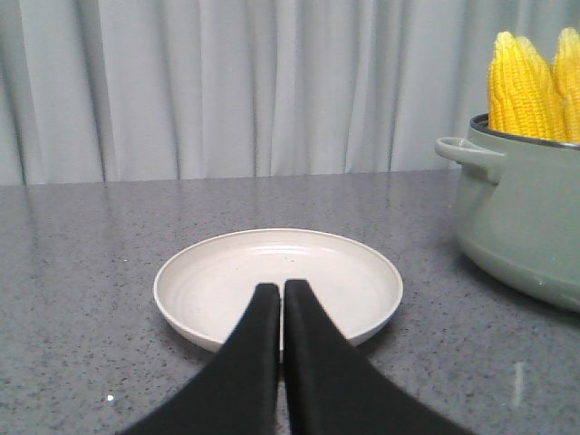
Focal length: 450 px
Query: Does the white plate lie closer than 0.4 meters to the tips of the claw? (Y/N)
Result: Y
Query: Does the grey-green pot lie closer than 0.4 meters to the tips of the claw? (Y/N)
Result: Y
